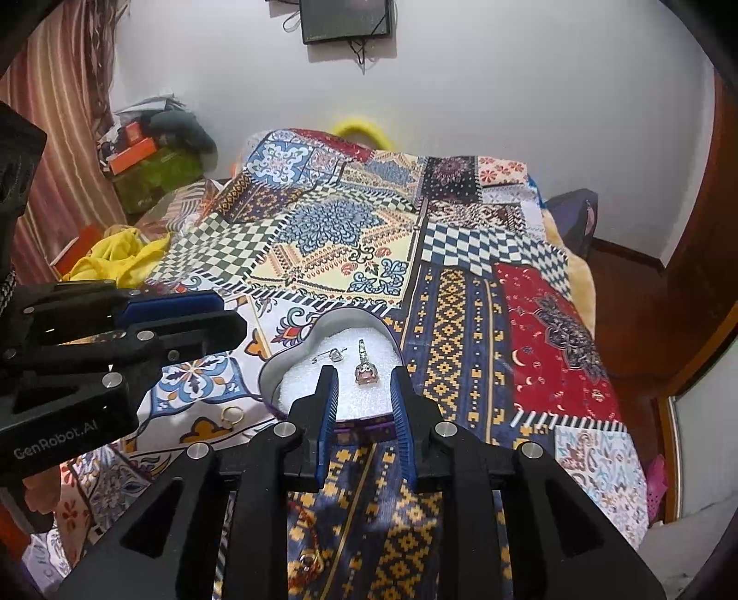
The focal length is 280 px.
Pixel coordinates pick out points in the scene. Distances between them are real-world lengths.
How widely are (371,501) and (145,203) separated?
5.786 feet

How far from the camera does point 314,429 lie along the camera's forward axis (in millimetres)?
81

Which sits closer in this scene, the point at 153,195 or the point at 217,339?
the point at 217,339

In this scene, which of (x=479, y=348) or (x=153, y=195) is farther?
(x=153, y=195)

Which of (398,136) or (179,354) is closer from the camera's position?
(179,354)

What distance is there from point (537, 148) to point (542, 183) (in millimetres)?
193

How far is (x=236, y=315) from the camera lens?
4.64 inches

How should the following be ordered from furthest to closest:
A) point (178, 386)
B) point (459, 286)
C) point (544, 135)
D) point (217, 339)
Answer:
point (544, 135), point (459, 286), point (178, 386), point (217, 339)

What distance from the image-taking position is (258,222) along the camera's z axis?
368 mm

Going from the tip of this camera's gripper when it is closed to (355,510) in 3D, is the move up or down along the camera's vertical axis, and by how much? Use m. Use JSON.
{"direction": "down", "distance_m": 0.084}

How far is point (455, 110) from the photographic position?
102.4 cm

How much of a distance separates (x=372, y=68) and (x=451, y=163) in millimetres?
820

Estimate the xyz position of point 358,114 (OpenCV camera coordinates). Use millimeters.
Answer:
(-7, -920, 1151)

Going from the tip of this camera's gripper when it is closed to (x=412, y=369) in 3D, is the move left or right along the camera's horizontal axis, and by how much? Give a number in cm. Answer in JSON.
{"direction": "right", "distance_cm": 3.8}

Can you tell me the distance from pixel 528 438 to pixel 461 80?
1.36 metres

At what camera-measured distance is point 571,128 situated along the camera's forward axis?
0.87 metres

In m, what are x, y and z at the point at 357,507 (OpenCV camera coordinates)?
(-0.001, 0.118, 0.137)

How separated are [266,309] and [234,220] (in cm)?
30.9

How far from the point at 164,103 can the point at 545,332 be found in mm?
1925

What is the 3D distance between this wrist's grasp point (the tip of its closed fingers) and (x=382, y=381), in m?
0.05

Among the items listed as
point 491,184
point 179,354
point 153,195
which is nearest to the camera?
point 179,354

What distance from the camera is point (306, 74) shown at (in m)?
1.03

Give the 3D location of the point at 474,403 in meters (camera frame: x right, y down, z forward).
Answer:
(0.079, 0.067, 0.177)

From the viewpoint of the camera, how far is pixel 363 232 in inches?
12.55

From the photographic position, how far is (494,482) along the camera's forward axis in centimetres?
6.1

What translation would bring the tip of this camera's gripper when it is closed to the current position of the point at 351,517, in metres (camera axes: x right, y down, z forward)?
(-0.006, 0.087, 0.004)

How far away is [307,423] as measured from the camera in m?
0.08
